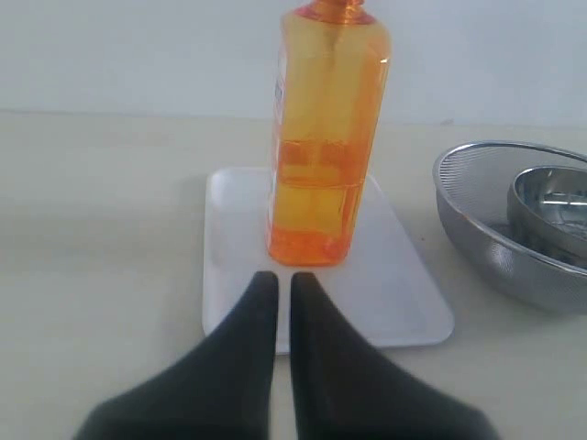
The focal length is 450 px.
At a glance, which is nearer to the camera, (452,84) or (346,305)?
(346,305)

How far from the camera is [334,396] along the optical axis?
0.198 ft

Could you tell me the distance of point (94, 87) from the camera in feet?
2.027

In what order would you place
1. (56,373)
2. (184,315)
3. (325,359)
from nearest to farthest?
(325,359) < (56,373) < (184,315)

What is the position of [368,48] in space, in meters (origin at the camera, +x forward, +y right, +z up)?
(0.302, 0.051, 0.101)

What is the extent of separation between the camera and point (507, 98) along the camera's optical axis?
698 mm

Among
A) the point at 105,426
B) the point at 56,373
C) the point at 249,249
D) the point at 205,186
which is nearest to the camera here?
the point at 105,426

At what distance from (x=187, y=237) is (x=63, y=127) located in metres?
0.293

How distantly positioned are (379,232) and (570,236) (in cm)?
16.3

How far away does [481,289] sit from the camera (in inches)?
15.62

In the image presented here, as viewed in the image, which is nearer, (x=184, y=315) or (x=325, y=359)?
(x=325, y=359)

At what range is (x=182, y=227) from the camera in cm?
43.6

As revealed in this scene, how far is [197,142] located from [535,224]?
0.400 m

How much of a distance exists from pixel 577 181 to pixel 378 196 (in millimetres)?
192

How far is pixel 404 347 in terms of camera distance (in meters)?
0.336

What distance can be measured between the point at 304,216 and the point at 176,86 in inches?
13.87

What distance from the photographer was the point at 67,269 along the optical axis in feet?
1.238

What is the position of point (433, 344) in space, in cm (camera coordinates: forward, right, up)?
(34.2, 10.6, -10.9)

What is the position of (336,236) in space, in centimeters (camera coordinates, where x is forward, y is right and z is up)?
(38.9, 3.8, -3.1)

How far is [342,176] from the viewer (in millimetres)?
352

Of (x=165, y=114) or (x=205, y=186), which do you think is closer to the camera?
(x=205, y=186)

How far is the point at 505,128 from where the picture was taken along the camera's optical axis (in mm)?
720

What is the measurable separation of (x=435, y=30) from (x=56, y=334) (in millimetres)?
575
